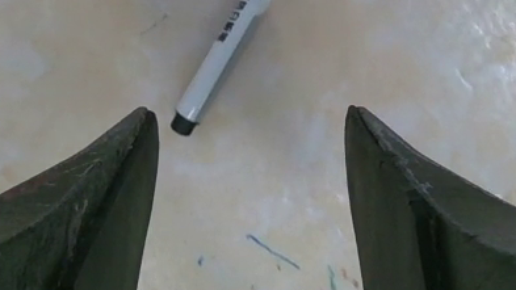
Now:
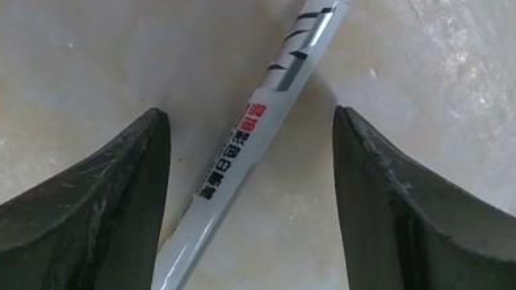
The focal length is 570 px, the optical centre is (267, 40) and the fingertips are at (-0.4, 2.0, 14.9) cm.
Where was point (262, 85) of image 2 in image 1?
out of view
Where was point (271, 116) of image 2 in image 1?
out of view
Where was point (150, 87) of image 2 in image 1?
out of view
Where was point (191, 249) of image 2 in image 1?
[209, 83]
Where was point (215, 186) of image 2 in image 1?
[228, 32]
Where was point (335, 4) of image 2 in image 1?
out of view
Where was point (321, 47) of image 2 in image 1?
out of view
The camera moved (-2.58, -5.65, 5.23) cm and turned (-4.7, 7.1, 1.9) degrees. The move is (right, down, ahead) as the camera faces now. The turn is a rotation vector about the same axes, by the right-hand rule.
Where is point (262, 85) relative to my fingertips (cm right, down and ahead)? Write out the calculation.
Same point in image 1: out of view, so can't triangulate
Depth ≈ 14.7 cm
Right of the camera = (x - centre x) × depth / focal length = (262 - 267) × 14.7 / 570 = -0.1 cm
Down from the camera = (y - centre y) × depth / focal length = (85 - 40) × 14.7 / 570 = 1.2 cm
Offset = (right, down, depth) - fingertips = (-0.1, 1.2, 14.7) - (-0.4, 2.0, 14.9) = (0.3, -0.8, -0.2) cm
Between the fingers? maybe
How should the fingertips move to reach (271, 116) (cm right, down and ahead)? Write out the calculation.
Same point in image 1: out of view, so can't triangulate
Depth ≈ 14.5 cm
Right of the camera = (x - centre x) × depth / focal length = (271 - 267) × 14.5 / 570 = 0.1 cm
Down from the camera = (y - centre y) × depth / focal length = (116 - 40) × 14.5 / 570 = 1.9 cm
Offset = (right, down, depth) - fingertips = (0.1, 1.9, 14.5) - (-0.4, 2.0, 14.9) = (0.5, -0.1, -0.4) cm
Between the fingers? yes
